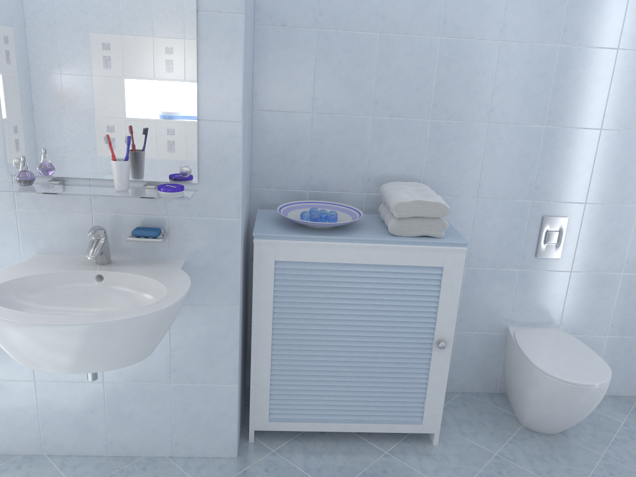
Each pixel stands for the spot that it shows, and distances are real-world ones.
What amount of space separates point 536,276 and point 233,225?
1512 millimetres

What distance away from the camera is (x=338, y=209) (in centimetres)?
232

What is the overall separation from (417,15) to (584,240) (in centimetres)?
128

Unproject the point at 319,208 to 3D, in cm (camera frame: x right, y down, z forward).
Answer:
(1, -13, 233)

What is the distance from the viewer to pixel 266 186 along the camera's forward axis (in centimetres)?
241

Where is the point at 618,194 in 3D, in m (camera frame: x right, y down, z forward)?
(1.36, -0.20, 2.50)

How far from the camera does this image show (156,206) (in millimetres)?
1894

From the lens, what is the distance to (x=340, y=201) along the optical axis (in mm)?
2443

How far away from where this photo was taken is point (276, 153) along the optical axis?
2363 mm

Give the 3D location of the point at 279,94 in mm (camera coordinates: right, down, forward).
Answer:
(-161, -600, 2290)

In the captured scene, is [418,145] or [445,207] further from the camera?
[418,145]

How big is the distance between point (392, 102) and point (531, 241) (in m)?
0.93

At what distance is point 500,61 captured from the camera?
230cm

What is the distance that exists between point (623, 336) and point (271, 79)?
2.10 m

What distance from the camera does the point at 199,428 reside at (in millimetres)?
2173

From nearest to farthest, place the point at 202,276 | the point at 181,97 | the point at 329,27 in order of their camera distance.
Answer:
the point at 181,97 < the point at 202,276 < the point at 329,27

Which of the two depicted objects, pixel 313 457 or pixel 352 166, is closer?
pixel 313 457

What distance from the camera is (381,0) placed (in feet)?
7.23

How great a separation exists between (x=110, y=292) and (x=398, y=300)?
3.49ft

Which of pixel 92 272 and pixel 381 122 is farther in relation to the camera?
pixel 381 122

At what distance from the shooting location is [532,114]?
237 cm

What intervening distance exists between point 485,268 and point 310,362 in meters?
0.96

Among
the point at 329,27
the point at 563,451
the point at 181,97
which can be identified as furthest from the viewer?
the point at 563,451
